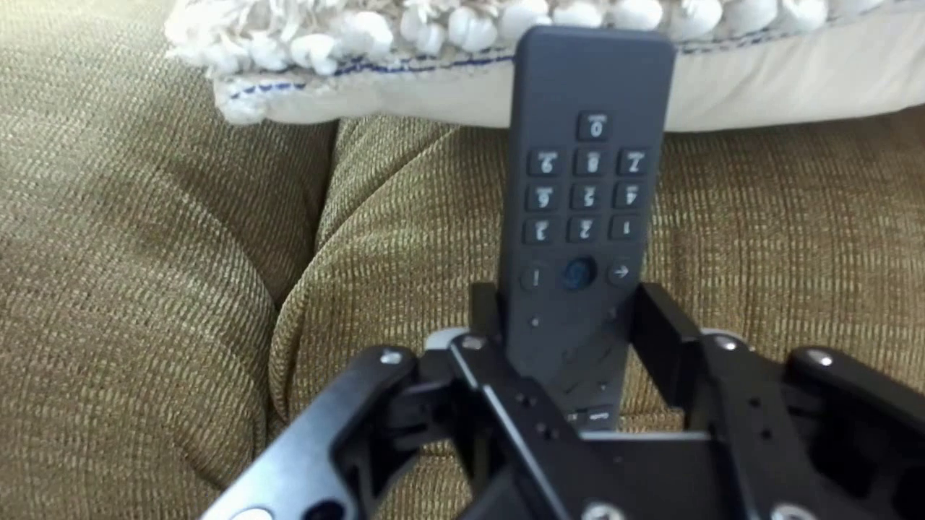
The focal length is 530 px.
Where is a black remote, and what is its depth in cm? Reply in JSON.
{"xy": [592, 73], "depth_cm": 13.9}
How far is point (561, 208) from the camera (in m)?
0.149
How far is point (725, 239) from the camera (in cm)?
27.5
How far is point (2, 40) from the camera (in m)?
0.333
